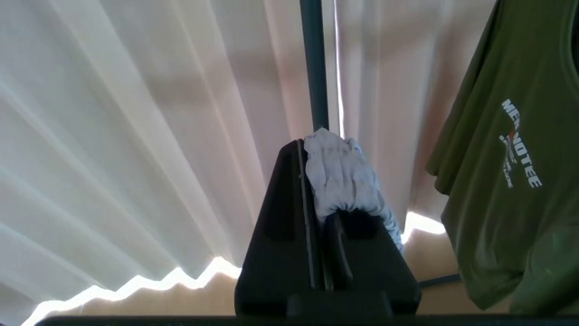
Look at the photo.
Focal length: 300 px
Relative to the camera, the surface at (403, 26) sits at a depth of 51.0 centimetres.
distance from the surface at (403, 26) to the surface at (79, 135) is roughly 63.3 centimetres
In this image, the depth of the surface at (437, 237) is roughly 104.8 centimetres.
The distance from the camera to the surface at (150, 135) is 57.8 centimetres.
